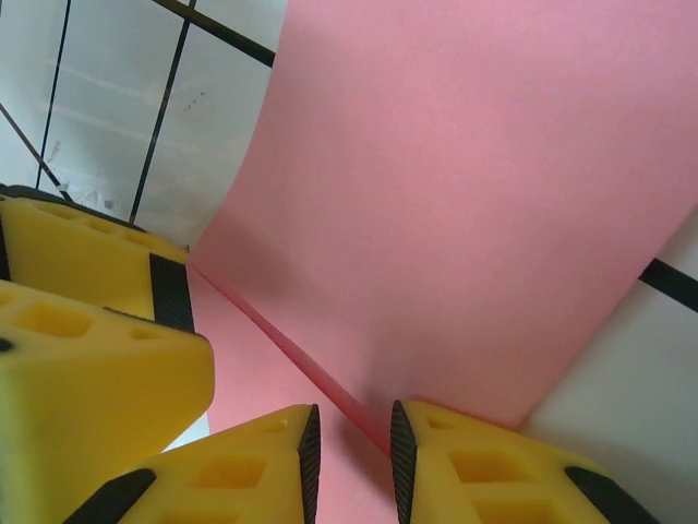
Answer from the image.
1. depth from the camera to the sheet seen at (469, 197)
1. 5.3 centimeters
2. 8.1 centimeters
2
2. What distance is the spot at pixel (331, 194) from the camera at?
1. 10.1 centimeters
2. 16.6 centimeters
1
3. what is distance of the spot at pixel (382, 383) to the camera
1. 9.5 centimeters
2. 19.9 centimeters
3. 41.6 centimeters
1
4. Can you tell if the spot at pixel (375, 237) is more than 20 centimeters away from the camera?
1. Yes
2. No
2
